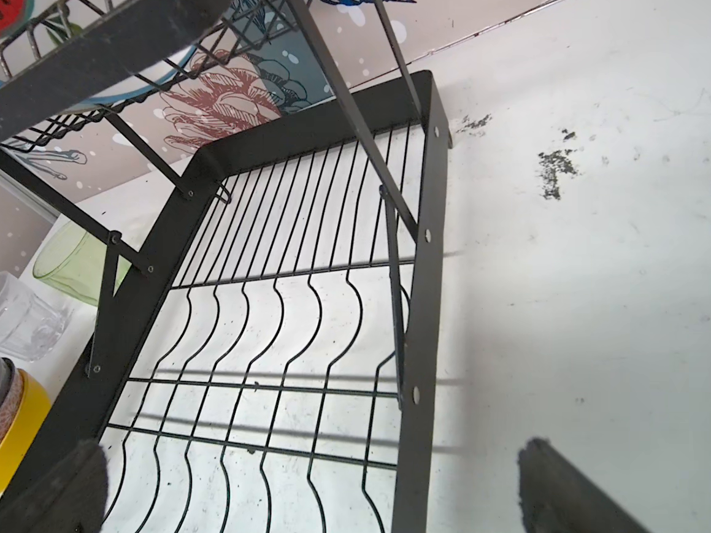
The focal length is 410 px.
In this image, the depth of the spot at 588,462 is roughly 0.219 meters.
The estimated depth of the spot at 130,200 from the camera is 0.635 meters.
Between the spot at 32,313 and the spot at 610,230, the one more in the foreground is the spot at 610,230.
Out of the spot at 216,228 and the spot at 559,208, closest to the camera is the spot at 559,208.
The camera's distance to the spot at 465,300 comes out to 0.295 meters.
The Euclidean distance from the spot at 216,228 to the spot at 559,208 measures 0.327 meters.
